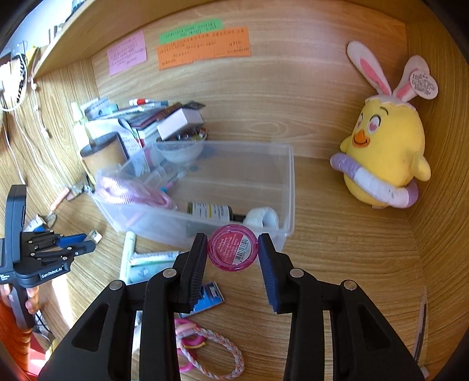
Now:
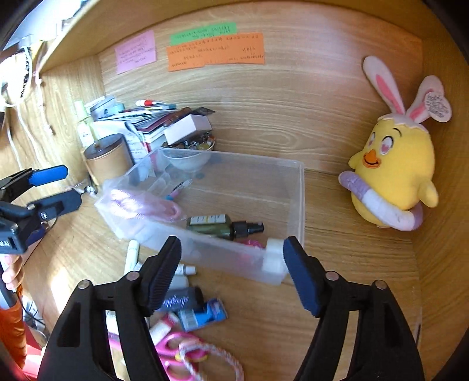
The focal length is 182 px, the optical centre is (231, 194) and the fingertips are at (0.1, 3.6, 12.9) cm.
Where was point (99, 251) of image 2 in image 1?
[98, 246]
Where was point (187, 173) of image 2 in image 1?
[181, 167]
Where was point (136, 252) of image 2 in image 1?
[132, 242]
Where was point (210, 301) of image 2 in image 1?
[206, 286]
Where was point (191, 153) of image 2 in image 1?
[183, 146]
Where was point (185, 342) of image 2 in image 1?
[182, 328]
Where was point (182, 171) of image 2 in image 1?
[176, 165]
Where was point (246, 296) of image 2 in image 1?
[242, 279]
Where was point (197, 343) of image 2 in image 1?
[194, 329]
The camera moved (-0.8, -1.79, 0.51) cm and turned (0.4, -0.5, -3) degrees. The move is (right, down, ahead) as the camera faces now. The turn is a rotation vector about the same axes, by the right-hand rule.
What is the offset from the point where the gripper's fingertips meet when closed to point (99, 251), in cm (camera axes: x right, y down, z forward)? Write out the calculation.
Match in image 1: (98, 246)
Lens distortion: too large to triangulate
Estimated depth ≈ 22.7 cm
Right of the camera ≈ -21.3 cm
Down from the camera ≈ 9.3 cm
From the fingertips = (right, down, depth) - fingertips = (-21.3, 9.3, 22.7) - (0.1, 3.6, 12.9) = (-21.4, 5.7, 9.8) cm
Is that point where the fingertips would close? no
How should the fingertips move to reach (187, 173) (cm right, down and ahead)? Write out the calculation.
Match in image 1: (181, 167)
Lens distortion: small
Without the rotation = (181, 167) rotated by (-0.4, 0.5, 3) degrees = (184, 166)
Parallax in y = 166 - 173 = -7 px, too small to triangulate
Estimated depth ≈ 34.3 cm
Right of the camera ≈ -8.5 cm
Down from the camera ≈ -4.1 cm
From the fingertips = (right, down, depth) - fingertips = (-8.5, -4.1, 34.3) - (0.1, 3.6, 12.9) = (-8.6, -7.7, 21.4) cm
Is that point where the fingertips would close? no
